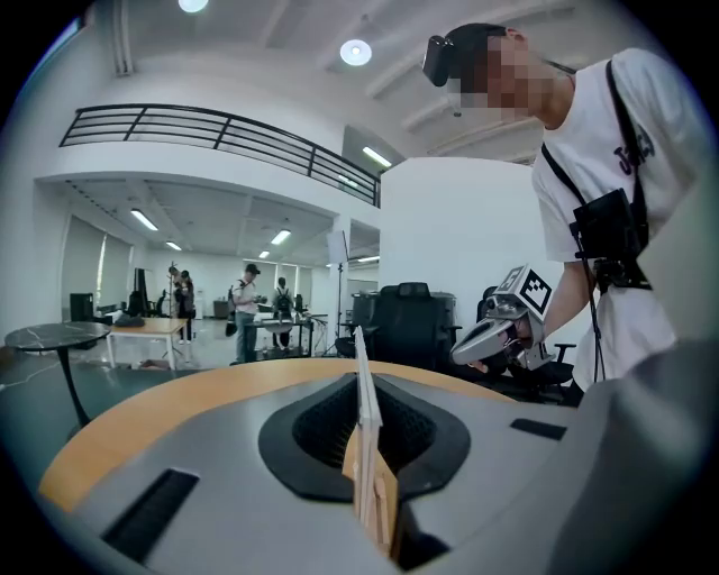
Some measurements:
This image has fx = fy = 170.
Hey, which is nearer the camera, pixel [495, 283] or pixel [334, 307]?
Pixel [495, 283] is closer to the camera.

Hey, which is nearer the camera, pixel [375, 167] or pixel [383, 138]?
Pixel [383, 138] is closer to the camera.

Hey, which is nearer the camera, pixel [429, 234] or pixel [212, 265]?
Pixel [429, 234] is closer to the camera.

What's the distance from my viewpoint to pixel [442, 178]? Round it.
About 7 feet.

